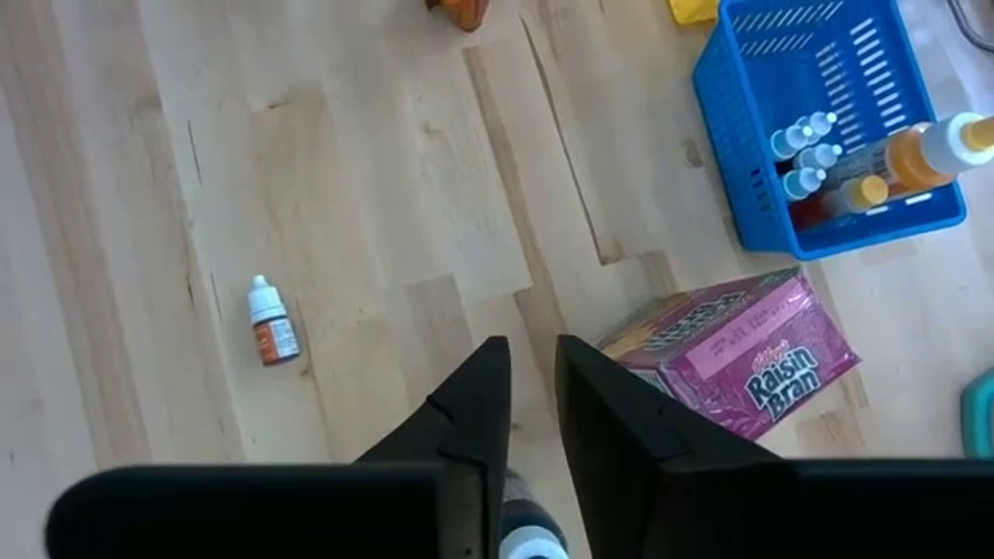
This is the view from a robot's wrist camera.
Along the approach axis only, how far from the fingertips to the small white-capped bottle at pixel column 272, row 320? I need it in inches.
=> 5.5 inches
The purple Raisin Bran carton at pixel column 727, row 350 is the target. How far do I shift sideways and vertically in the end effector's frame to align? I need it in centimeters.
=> right: 7.2 centimeters, down: 3.1 centimeters
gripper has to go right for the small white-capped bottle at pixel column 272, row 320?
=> nope
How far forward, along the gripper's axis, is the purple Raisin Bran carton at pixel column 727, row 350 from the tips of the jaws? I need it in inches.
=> 2.5 inches
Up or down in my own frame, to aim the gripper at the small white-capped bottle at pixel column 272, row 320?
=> down
